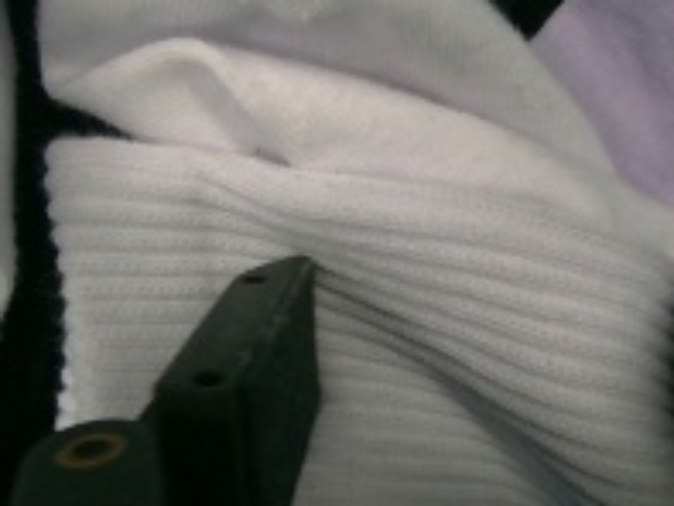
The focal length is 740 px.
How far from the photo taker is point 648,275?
0.082m

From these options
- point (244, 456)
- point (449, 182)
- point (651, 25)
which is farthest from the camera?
point (651, 25)

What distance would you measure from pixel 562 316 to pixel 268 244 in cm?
3.5

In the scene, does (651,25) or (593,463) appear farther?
(651,25)

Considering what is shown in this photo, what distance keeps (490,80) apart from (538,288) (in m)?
0.025

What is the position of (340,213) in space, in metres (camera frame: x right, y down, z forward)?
(0.001, -0.004, 0.082)

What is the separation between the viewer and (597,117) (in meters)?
0.112

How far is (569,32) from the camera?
11.0 centimetres

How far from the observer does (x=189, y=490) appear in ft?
0.206

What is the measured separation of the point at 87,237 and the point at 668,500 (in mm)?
72

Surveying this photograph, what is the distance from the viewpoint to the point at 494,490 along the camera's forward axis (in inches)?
3.42

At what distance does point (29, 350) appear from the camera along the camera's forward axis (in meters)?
0.110

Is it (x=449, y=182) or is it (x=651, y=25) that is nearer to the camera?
(x=449, y=182)

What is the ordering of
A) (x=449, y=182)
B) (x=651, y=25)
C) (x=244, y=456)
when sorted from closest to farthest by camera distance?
1. (x=244, y=456)
2. (x=449, y=182)
3. (x=651, y=25)

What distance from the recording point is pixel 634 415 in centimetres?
7.9

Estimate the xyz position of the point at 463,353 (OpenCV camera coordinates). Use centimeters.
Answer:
(1.4, 1.1, 8.2)

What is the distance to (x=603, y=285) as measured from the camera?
0.080 m

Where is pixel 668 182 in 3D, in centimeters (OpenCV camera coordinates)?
(5.3, -1.1, 11.3)

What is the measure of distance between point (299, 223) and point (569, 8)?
0.057 meters

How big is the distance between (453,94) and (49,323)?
65 millimetres

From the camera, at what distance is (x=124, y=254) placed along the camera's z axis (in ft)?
0.288
